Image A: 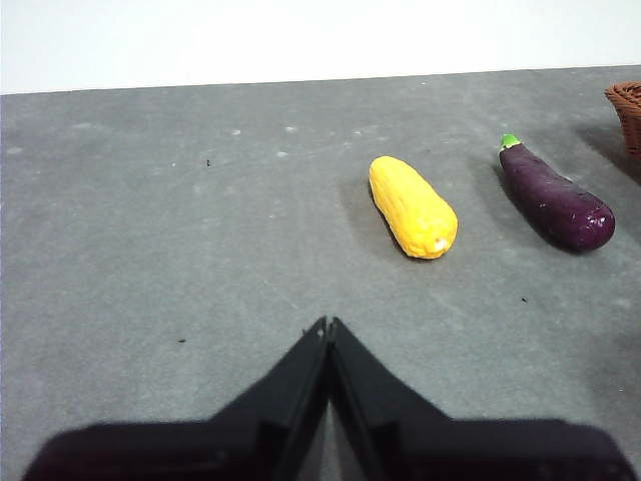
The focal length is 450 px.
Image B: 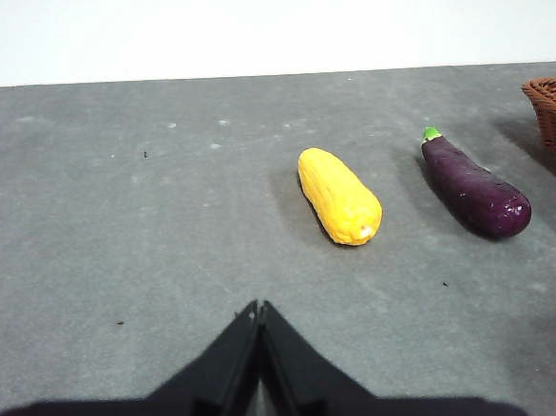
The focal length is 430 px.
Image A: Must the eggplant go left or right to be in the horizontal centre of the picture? left
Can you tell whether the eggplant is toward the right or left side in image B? right
